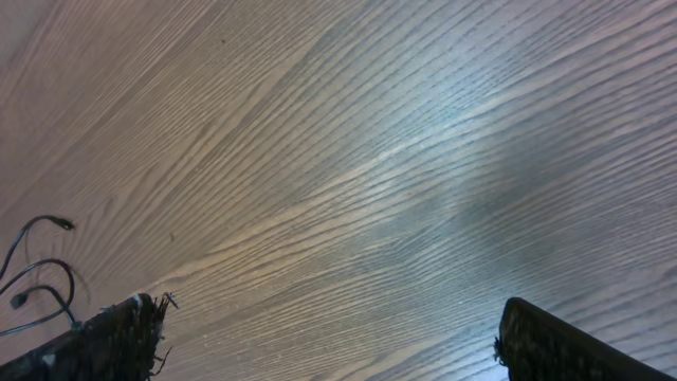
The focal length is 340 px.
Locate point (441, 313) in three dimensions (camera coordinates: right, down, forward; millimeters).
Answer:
(91, 107, 293)

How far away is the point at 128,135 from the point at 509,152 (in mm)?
408

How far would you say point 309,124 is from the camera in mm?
320

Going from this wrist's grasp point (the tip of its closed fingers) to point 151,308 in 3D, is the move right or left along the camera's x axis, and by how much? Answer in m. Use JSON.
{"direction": "left", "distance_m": 0.047}

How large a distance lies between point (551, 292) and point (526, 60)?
176 millimetres

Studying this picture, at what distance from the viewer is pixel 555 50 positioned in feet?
0.797

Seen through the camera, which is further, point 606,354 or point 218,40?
point 218,40

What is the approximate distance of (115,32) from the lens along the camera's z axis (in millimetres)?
398

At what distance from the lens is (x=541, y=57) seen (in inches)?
9.72

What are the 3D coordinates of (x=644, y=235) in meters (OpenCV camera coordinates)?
(0.214, 0.032, 0.236)

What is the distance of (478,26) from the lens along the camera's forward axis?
0.852 feet

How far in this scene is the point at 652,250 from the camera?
0.235 meters

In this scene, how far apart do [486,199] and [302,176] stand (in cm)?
16.3

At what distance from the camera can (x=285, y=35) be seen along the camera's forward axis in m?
0.319

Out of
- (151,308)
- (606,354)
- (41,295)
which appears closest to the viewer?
(606,354)

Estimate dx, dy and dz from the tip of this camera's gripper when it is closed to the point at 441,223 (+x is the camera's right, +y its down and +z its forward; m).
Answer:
(0.088, -0.006, 0.191)

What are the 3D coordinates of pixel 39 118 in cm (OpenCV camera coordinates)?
(-40.6, -9.7, 46.6)

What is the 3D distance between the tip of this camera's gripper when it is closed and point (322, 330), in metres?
0.265

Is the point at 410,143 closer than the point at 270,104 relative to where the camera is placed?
Yes

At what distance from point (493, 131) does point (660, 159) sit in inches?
4.15

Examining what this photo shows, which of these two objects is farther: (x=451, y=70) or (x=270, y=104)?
(x=270, y=104)

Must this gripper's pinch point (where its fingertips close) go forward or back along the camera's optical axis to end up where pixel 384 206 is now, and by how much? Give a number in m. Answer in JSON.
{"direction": "forward", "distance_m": 0.207}

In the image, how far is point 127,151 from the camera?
0.410 meters

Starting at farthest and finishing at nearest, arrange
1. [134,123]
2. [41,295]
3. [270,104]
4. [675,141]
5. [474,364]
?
[41,295] → [134,123] → [270,104] → [474,364] → [675,141]

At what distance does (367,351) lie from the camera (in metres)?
0.323

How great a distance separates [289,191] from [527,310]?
269 millimetres

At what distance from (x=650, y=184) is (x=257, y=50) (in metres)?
0.333
